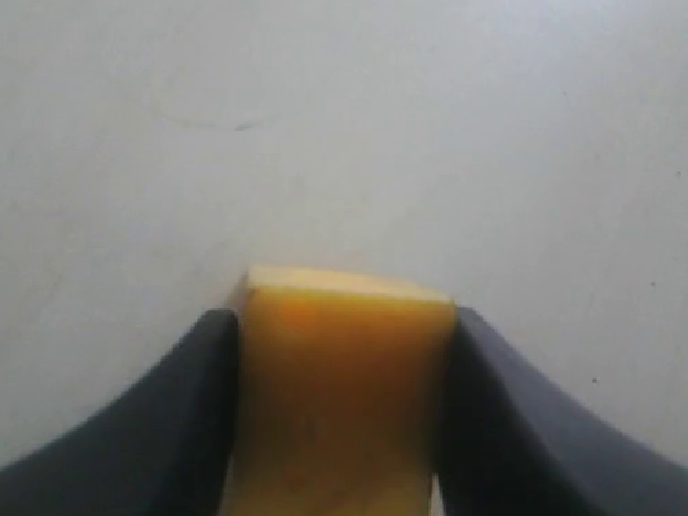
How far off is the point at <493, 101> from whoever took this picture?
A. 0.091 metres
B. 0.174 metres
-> B. 0.174 metres
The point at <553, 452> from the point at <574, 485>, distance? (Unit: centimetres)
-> 0.8 centimetres.
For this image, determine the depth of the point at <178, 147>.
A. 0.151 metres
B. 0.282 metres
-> A. 0.151 metres
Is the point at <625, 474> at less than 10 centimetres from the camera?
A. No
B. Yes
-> B. Yes
